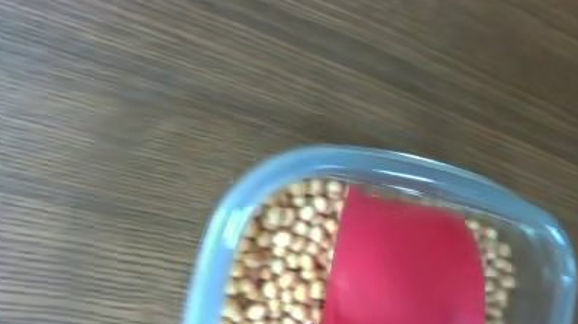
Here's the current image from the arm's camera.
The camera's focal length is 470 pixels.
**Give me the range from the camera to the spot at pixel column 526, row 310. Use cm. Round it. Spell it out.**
Twenty-one centimetres.

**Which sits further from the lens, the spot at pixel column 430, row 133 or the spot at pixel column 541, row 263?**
The spot at pixel column 430, row 133.

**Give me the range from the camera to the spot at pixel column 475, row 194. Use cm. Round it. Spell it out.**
Eighteen centimetres.

